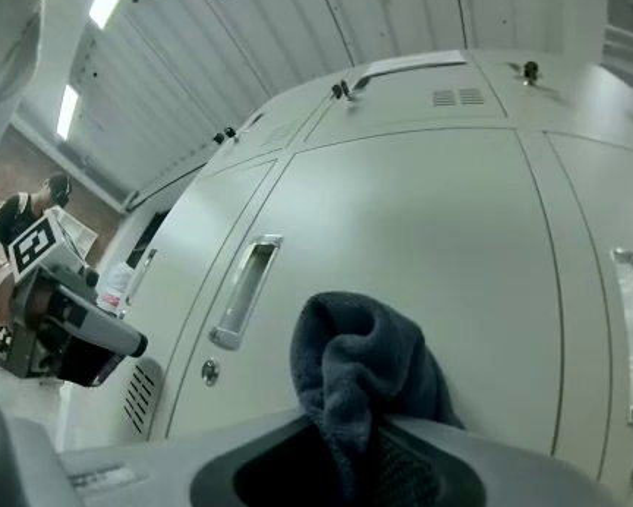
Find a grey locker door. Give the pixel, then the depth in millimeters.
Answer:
(460, 260), 119 millimeters

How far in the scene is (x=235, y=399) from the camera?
13.3 cm

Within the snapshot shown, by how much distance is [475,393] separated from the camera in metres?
0.076

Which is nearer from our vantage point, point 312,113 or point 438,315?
point 438,315

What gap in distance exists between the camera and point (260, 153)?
37.8 centimetres

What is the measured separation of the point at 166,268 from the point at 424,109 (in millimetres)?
412

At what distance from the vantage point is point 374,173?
20.3cm

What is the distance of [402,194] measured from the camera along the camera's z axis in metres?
0.172

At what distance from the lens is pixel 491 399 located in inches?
2.77

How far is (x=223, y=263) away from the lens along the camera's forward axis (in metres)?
0.230

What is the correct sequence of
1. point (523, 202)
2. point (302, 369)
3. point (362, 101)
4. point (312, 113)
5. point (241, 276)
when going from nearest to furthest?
1. point (302, 369)
2. point (523, 202)
3. point (241, 276)
4. point (362, 101)
5. point (312, 113)

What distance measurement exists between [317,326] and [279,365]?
57mm

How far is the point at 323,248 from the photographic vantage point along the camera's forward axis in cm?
17.5

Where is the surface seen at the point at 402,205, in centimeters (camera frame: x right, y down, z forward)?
(6.5, -3.8, 16.5)

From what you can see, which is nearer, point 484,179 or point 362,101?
point 484,179

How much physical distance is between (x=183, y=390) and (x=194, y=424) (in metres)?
0.034

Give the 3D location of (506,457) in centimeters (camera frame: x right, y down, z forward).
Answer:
(5.4, 5.7, 3.3)

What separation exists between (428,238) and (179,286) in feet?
0.896
